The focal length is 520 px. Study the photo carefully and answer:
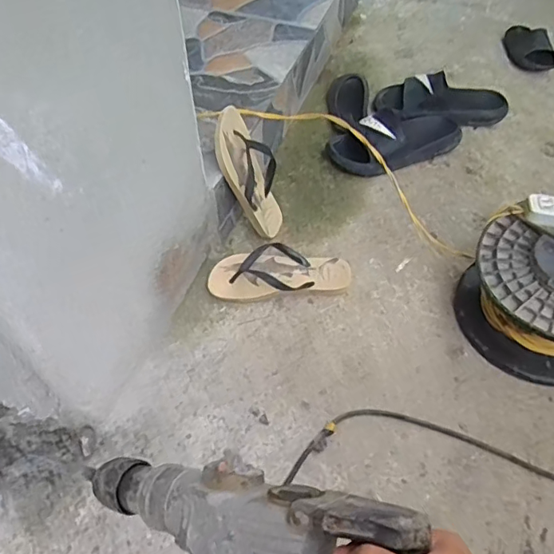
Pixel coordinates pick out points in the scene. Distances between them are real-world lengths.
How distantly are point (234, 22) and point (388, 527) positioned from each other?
1.017 m

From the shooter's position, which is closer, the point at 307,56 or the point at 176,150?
the point at 176,150

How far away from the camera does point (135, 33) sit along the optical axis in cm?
50.6

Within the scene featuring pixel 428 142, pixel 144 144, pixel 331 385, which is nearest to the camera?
pixel 144 144

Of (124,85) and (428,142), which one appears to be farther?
(428,142)

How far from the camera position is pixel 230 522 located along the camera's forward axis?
1.384 ft

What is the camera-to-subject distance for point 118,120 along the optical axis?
524 mm

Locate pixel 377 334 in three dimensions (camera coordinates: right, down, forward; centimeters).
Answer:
(15.4, 8.9, 79.5)

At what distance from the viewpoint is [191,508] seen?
1.461ft

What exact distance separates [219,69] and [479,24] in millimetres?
734

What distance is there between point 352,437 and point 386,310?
219 mm

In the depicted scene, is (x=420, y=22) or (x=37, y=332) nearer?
(x=37, y=332)

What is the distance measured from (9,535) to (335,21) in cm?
116.5

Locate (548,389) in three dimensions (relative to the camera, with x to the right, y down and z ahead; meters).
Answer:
(0.382, 0.158, 0.730)

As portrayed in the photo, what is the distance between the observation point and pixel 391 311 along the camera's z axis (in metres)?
0.820

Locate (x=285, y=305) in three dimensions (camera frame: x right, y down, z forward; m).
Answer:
(0.013, 0.045, 0.821)

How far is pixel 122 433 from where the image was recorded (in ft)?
2.263

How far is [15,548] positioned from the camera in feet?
1.989

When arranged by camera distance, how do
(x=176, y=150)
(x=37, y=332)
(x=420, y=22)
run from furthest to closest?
1. (x=420, y=22)
2. (x=176, y=150)
3. (x=37, y=332)

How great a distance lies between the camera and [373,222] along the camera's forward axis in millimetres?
930

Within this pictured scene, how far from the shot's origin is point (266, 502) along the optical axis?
0.413 m

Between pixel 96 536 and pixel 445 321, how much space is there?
1.855 ft

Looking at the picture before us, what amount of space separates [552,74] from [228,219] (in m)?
0.822
